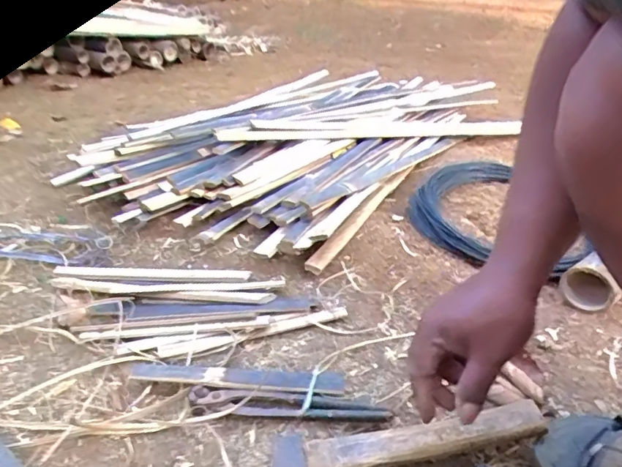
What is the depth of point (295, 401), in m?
0.554
